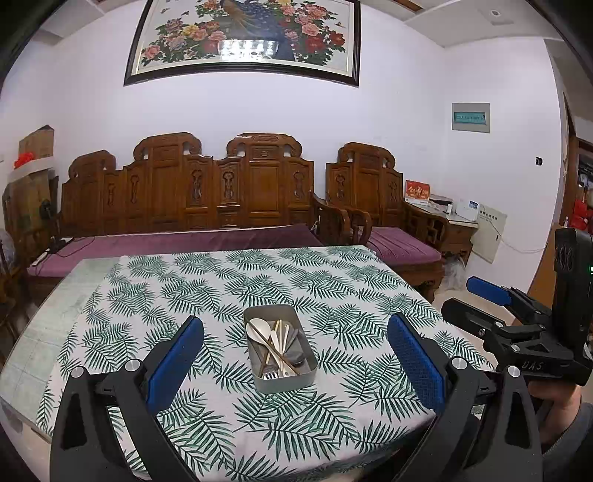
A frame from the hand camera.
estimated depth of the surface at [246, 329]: 0.49 metres
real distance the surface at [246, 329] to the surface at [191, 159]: 1.33 metres
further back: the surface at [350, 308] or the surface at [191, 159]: the surface at [191, 159]
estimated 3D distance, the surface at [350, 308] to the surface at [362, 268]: 0.27 metres
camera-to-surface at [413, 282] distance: 1.32 metres
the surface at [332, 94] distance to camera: 1.41 metres
